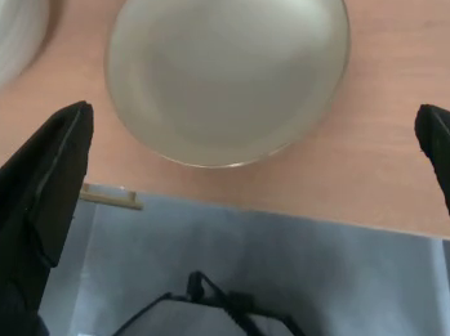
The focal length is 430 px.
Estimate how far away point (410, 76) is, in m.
0.243
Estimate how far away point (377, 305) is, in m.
0.901
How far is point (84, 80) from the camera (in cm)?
29.3
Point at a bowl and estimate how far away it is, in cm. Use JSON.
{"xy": [226, 57], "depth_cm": 27.3}
